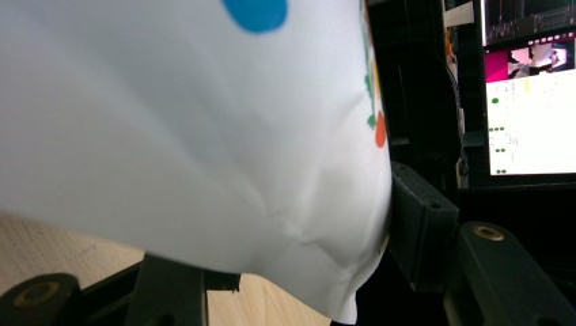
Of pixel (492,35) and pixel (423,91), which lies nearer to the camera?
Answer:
Pixel (423,91) is closer.
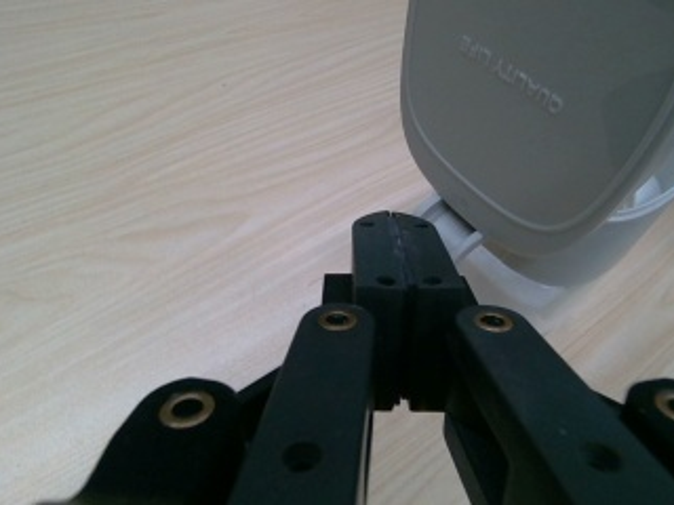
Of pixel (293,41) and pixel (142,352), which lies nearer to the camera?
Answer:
Pixel (142,352) is closer.
